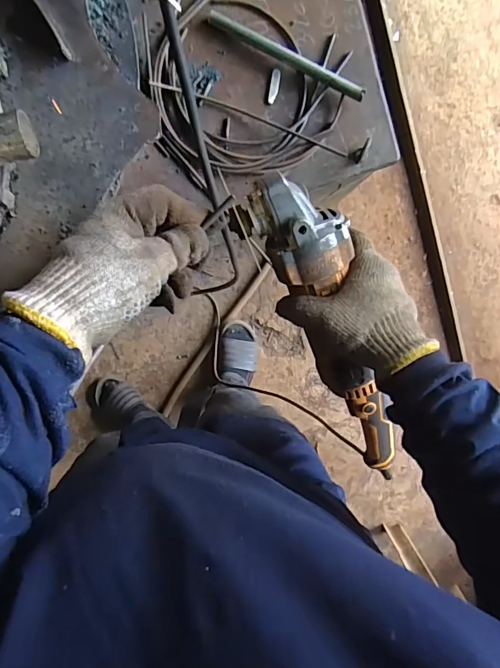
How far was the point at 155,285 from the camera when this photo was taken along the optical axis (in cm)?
30.0

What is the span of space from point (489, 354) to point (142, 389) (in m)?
0.999

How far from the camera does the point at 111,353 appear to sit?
1229 mm

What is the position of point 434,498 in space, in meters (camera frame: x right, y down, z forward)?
(0.150, 0.134, 0.357)

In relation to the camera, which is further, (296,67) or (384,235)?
(384,235)

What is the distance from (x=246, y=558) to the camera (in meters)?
0.207

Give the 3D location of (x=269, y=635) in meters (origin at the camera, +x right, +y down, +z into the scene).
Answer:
(0.008, 0.120, 0.174)

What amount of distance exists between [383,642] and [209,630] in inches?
2.77

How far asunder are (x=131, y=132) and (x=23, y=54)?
0.105 m

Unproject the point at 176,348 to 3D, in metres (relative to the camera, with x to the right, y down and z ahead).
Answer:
(-0.203, 0.041, 1.235)

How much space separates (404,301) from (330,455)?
3.130 ft

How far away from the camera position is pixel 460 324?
4.097ft

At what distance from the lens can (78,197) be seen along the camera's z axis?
364 mm

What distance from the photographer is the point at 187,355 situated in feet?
4.071

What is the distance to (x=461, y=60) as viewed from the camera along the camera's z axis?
125.2cm

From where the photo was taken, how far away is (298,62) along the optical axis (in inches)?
25.84

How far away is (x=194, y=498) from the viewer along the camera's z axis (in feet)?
0.821

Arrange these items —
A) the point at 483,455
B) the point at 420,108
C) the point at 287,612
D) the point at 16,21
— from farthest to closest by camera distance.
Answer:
the point at 420,108, the point at 16,21, the point at 483,455, the point at 287,612

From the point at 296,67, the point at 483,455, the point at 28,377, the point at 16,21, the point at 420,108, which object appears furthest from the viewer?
the point at 420,108

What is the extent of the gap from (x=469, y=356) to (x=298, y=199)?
3.562 feet

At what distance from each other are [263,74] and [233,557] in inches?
27.15

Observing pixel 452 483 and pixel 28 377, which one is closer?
pixel 28 377

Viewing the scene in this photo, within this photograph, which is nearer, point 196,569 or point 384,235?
point 196,569
